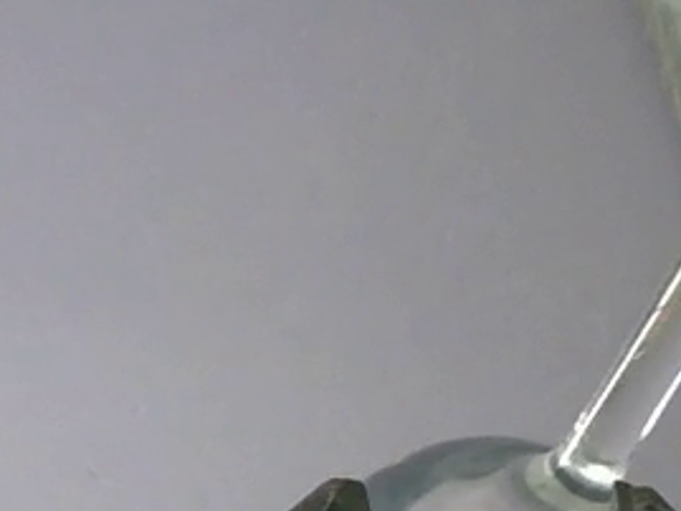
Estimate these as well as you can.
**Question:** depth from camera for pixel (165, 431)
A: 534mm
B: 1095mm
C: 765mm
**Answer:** C: 765mm

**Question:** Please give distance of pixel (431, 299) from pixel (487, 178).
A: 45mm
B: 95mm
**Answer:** B: 95mm

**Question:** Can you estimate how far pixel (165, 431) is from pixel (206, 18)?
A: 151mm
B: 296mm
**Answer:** B: 296mm

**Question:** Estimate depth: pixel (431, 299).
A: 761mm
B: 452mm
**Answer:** A: 761mm

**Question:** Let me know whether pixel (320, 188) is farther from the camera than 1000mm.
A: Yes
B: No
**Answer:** B: No

